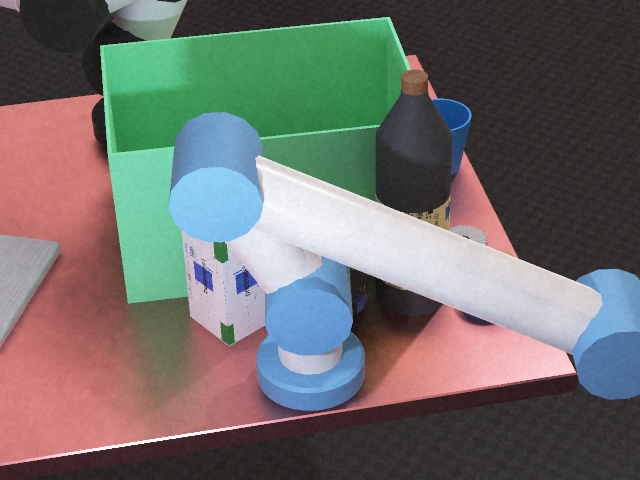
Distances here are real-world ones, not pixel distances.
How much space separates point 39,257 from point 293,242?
19.02 inches

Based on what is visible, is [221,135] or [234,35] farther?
[234,35]

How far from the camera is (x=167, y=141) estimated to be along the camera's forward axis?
6.538ft

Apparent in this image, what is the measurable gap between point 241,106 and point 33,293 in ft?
1.25

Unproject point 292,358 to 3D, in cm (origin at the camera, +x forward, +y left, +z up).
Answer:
(165.1, 3.1, -13.3)

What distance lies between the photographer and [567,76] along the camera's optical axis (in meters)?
3.51

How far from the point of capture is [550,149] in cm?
326.4

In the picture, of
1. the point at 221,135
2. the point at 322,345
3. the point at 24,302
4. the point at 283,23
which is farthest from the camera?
the point at 283,23

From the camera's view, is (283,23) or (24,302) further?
(283,23)

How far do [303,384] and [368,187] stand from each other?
0.27 meters

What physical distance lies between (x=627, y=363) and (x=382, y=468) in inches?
40.83

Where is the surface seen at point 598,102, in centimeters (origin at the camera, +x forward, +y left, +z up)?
(341.5, -64.6, 31.9)

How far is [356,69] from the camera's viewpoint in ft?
6.47

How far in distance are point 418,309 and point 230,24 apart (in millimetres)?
2104

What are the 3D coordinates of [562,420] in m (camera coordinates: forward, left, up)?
(2.582, -0.426, -0.317)

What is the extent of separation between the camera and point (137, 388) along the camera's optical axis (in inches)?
66.88

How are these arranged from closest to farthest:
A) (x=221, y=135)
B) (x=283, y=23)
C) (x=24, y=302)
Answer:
(x=221, y=135) < (x=24, y=302) < (x=283, y=23)

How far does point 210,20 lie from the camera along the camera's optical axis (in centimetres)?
377.9

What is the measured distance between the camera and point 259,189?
4.910 feet

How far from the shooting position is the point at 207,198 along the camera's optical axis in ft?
4.89

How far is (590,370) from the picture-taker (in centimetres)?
152.4

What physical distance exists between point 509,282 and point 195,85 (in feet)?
2.01

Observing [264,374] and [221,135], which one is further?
[264,374]
